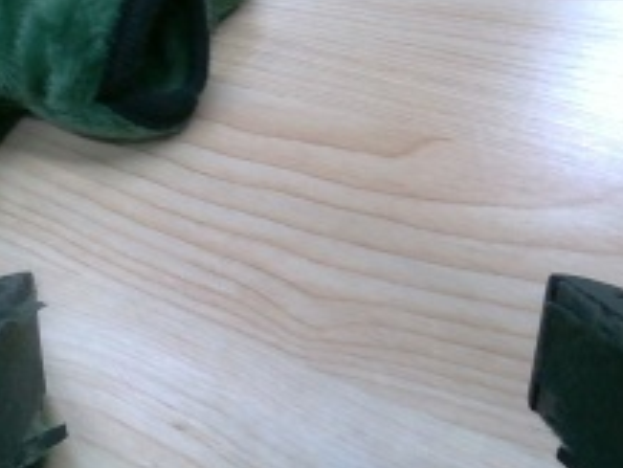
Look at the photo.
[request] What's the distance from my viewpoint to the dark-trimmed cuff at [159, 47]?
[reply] About 0.191 m.
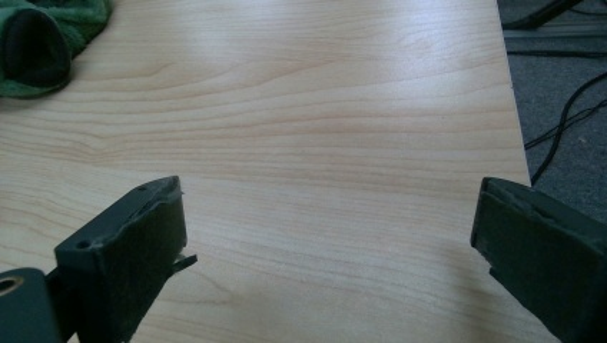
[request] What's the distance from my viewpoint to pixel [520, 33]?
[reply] About 1.088 m.
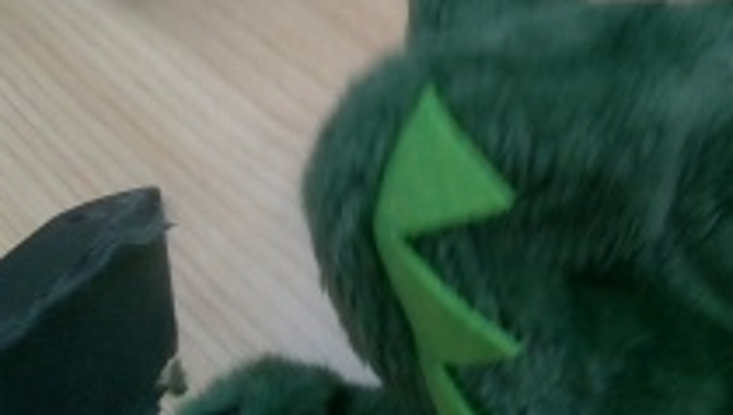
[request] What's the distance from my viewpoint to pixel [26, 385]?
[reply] About 0.065 m.
